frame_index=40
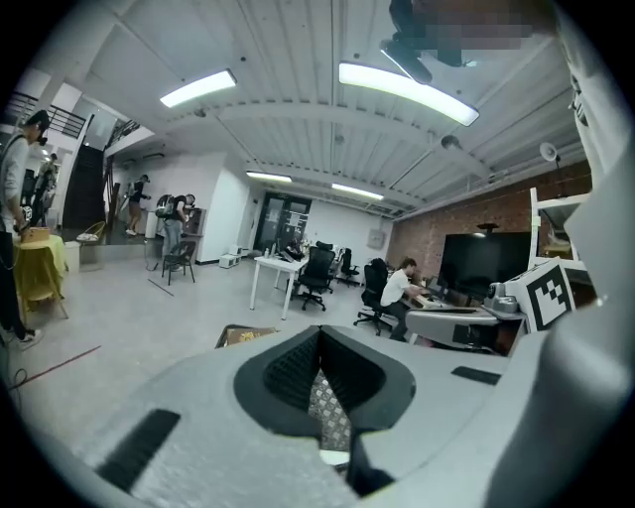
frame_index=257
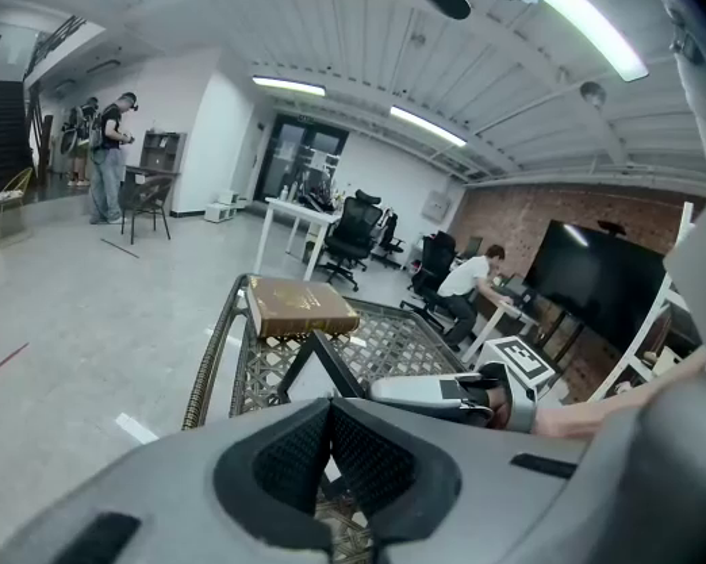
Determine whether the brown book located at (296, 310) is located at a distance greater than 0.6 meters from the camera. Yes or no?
No
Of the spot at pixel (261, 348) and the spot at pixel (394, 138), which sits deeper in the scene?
spot at pixel (394, 138)
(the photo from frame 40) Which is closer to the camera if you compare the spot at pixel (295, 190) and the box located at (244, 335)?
box located at (244, 335)
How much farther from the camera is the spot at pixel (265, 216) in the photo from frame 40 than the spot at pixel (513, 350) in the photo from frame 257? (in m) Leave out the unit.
5.07
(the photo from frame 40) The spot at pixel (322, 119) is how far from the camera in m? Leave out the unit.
1.46
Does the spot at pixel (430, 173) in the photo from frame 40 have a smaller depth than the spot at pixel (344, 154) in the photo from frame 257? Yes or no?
Yes
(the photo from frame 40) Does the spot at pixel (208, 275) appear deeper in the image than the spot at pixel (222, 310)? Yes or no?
Yes
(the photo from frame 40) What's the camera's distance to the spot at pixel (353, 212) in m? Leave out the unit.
4.90
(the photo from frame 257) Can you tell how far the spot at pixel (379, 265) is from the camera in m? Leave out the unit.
4.49
